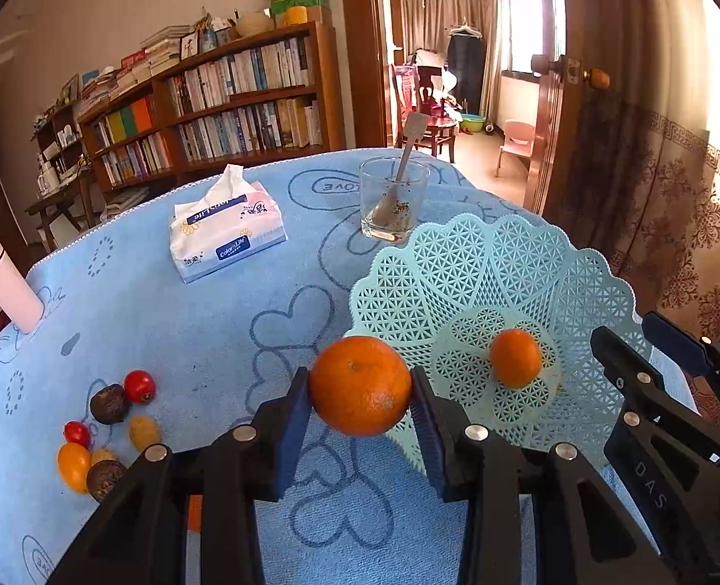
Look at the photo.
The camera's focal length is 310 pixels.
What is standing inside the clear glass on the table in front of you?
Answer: A spoon-like utensil
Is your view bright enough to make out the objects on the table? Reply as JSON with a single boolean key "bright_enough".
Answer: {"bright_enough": true}
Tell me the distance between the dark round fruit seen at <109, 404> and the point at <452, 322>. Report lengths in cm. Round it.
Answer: Approximately 29cm.
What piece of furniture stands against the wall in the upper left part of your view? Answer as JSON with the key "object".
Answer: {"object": "bookshelf"}
